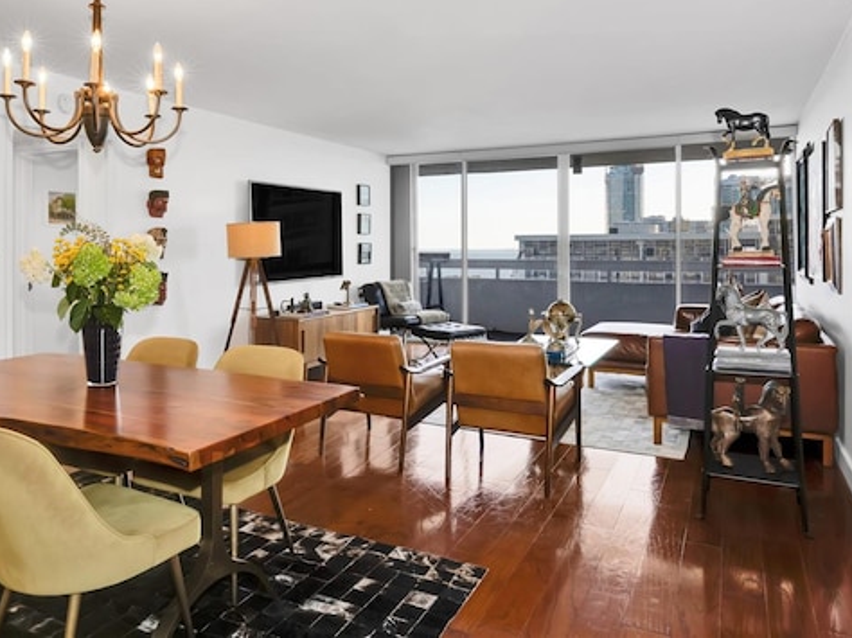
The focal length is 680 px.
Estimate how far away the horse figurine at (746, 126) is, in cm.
339.8
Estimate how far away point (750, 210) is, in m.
3.416
